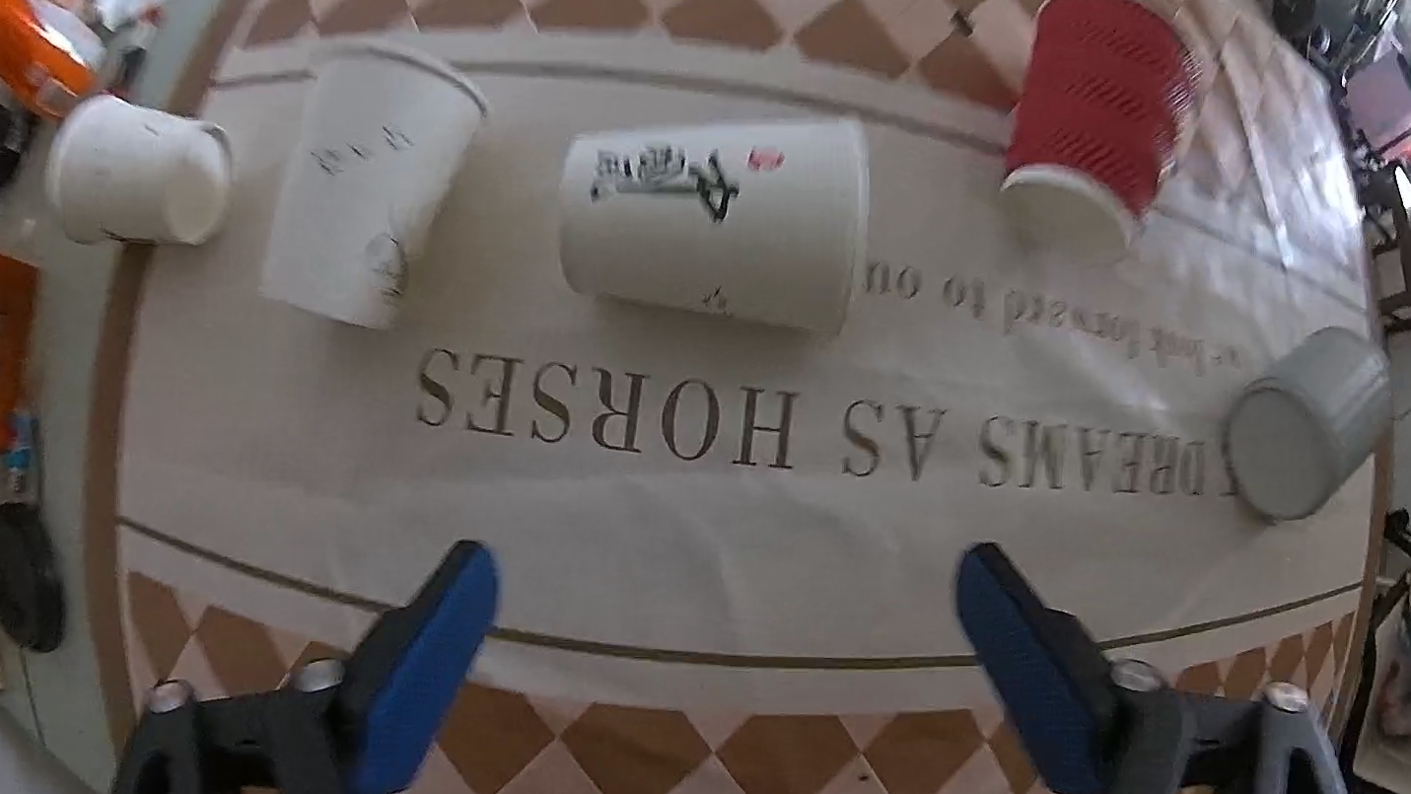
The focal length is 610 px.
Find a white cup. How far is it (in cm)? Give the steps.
Pixel: (721, 219)
Opposite edges: (561, 227), (866, 227)
Size in pixels = 866 − 561 = 305 px
Real size ≈ 8.9 cm
Depth = focal length × real size ÷ size in pixels = 610 × 8.9 ÷ 305 = 17.8 cm
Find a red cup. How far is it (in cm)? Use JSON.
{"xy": [1104, 112], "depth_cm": 18.8}
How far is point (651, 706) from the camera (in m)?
0.206
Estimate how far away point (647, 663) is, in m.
0.208
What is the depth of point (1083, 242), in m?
0.218
